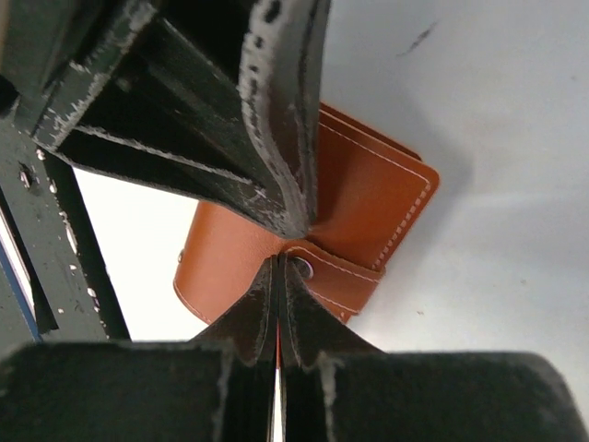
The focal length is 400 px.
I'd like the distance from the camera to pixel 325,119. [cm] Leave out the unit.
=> 12.7
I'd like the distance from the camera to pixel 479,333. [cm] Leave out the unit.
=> 16.4
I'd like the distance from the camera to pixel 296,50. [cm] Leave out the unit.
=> 6.6
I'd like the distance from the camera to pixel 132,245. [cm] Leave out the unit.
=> 20.4
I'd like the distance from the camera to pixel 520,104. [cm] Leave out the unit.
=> 13.0
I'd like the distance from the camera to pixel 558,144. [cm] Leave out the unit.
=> 13.1
